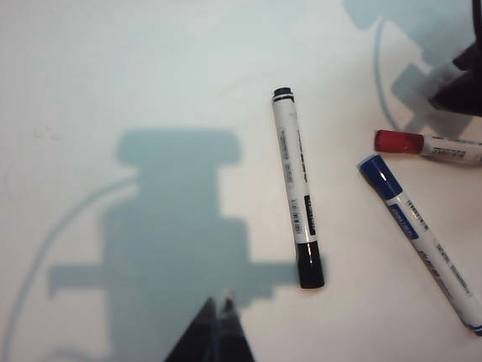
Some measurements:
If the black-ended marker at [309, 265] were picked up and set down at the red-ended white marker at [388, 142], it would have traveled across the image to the right.
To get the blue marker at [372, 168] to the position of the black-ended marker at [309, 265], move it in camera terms 48 millimetres to the left, 67 millimetres down and 12 millimetres back.
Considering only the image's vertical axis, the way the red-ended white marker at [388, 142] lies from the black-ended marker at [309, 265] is up.
